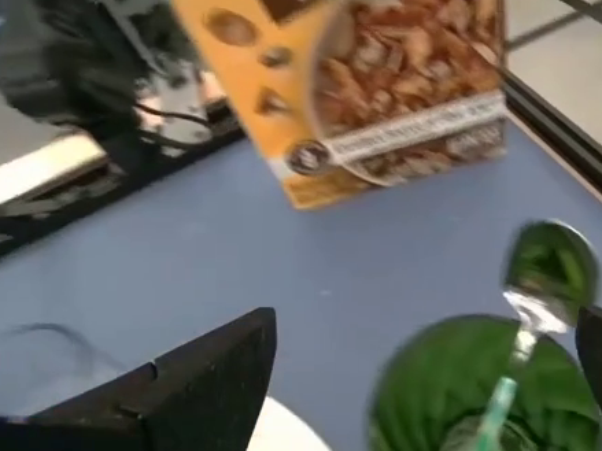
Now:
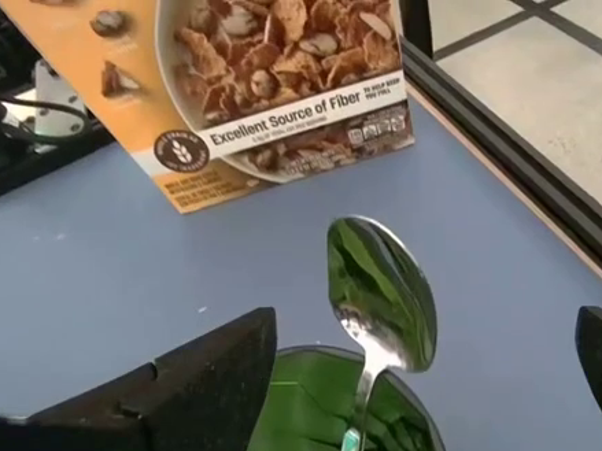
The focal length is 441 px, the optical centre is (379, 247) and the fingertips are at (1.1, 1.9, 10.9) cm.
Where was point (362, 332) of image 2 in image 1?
[532, 302]
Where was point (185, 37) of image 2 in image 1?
[329, 66]
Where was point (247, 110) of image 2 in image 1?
[367, 123]
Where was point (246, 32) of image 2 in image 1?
[378, 61]
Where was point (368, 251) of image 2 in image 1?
[565, 246]
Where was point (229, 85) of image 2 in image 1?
[355, 103]
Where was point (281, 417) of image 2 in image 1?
[433, 371]
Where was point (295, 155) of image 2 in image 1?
[401, 162]
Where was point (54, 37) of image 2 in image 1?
[231, 69]
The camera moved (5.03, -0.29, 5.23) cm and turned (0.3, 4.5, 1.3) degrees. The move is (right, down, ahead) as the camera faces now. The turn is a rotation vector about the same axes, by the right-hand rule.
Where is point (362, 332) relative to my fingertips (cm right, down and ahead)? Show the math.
In image 1: (532, 302)
Lens distortion: small
Corrected for the turn = (532, 302) rotated by (-0.3, -4.5, -1.3) degrees = (495, 300)
Disparity in x = 495 − 362 = 133 px
Pixels from centre = 495 − 379 = 116 px
Depth = (focal length × move right − pixels from centre × move ahead) / disparity = (441 × 5.03 − 116 × 5.23) / 133 = (2218.23 − 606.68) / 133 = 1611.55 / 133 = 12.1 cm
Right of the camera = (x − centre x) × depth / focal length = (362 − 379) × 12.1 / 441 = -0.5 cm
Down from the camera = (y − centre y) × depth / focal length = (332 − 247) × 12.1 / 441 = 2.3 cm
Offset = (right, down, depth) − fingertips = (-0.5, 2.3, 12.1) − (1.1, 1.9, 10.9) = (-1.6, 0.4, 1.2) cm
Would closing now pinch that exact spot? maybe
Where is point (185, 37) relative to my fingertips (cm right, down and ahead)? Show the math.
In image 1: (329, 66)
Lens distortion: small
Corrected for the turn = (329, 66) rotated by (-0.3, -4.5, -1.3) degrees = (290, 68)
Disparity in x = 290 − 185 = 105 px
Pixels from centre = 290 − 379 = -89 px
Depth = (focal length × move right − pixels from centre × move ahead) / disparity = (441 × 5.03 − (-89) × 5.23) / 105 = (2218.23 − (-465.47)) / 105 = 2683.7 / 105 = 25.6 cm
Right of the camera ≈ -11.3 cm
Down from the camera ≈ -12.3 cm
Offset = (right, down, depth) − fingertips = (-11.3, -12.3, 25.6) − (1.1, 1.9, 10.9) = (-12.4, -14.2, 14.7) cm
Would closing now pinch that exact spot? no
